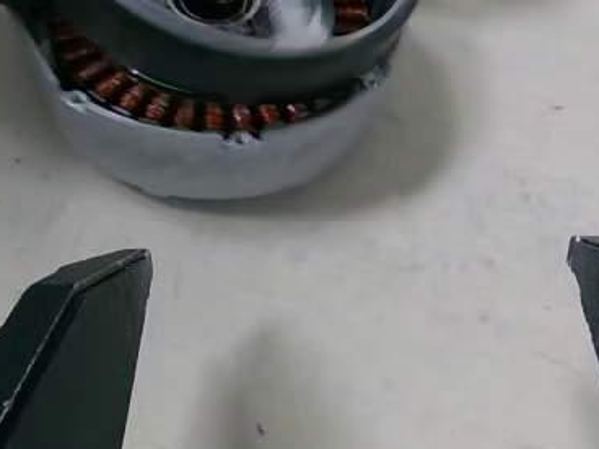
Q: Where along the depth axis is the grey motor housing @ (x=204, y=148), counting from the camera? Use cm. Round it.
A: Roughly 13 centimetres.
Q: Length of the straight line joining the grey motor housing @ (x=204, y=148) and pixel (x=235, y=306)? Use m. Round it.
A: Roughly 0.03 metres in a straight line.
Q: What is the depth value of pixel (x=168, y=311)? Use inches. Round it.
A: Approximately 5 inches.
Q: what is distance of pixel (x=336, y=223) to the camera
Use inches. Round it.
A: Roughly 6 inches from the viewpoint.
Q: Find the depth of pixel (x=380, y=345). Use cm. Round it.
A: I'd estimate 14 centimetres.
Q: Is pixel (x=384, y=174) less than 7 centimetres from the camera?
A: nope
